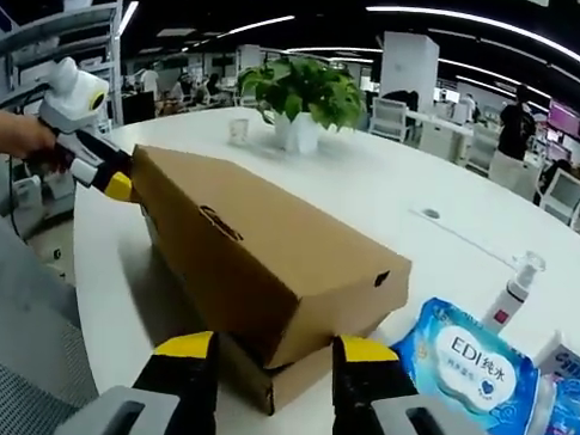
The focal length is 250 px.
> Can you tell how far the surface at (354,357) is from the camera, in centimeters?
8.5
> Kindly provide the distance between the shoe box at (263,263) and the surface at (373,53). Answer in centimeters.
664.8
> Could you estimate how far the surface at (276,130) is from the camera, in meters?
0.762
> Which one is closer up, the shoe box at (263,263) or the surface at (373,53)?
shoe box at (263,263)
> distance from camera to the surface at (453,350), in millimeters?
173
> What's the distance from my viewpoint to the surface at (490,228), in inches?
17.4
